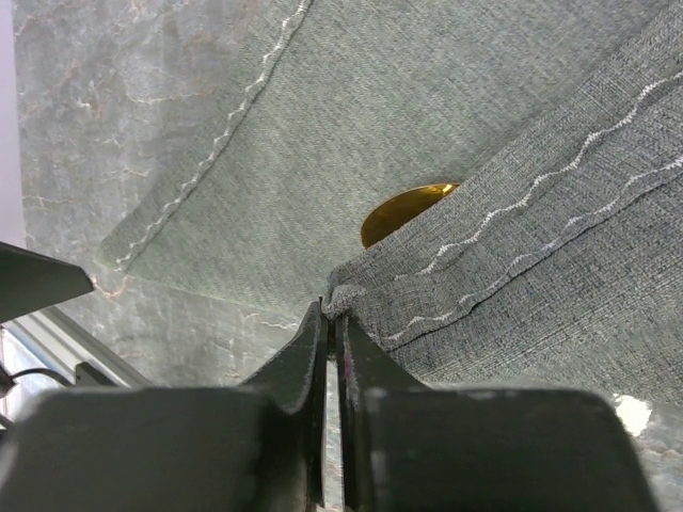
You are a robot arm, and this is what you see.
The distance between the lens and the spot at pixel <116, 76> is 0.327 metres.
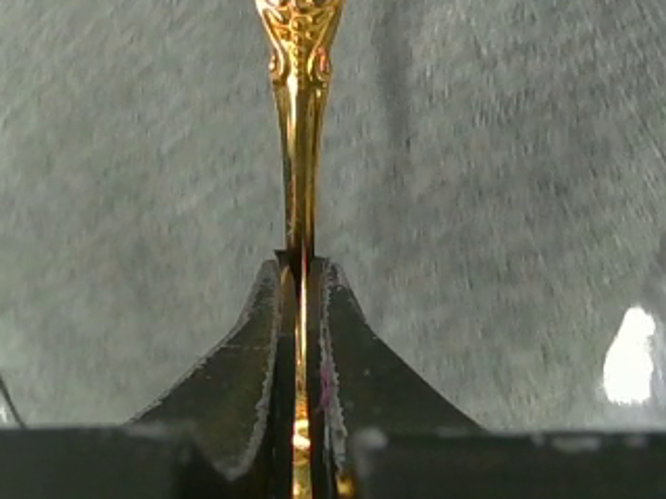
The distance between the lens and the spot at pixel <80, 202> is 0.221 metres.
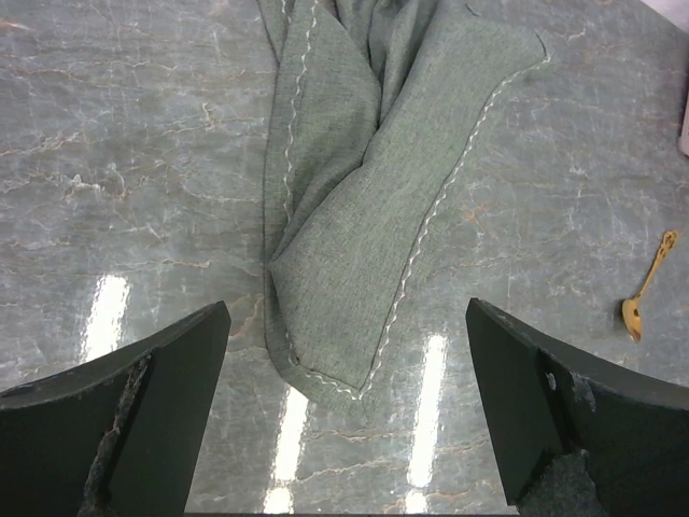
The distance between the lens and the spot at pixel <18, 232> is 0.288 metres.
